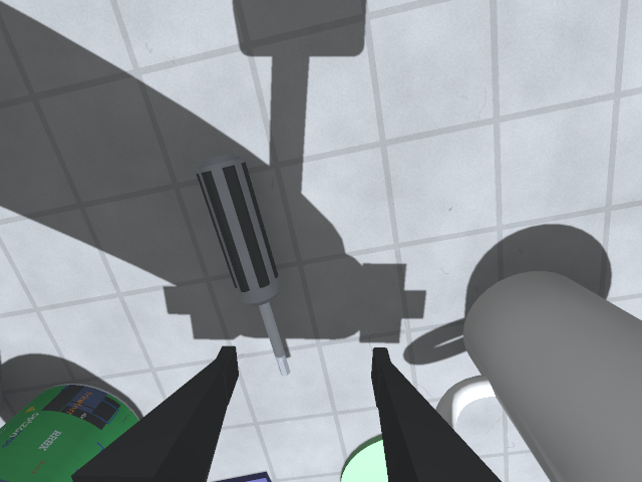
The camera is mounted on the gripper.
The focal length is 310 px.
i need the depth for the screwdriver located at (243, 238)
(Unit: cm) 14.0 cm
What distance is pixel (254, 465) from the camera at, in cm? 21.1 cm
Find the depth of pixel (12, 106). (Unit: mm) 145 mm
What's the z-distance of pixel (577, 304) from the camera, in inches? 5.1 in
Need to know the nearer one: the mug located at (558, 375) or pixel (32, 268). the mug located at (558, 375)
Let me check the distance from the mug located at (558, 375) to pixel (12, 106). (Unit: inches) 10.0 in
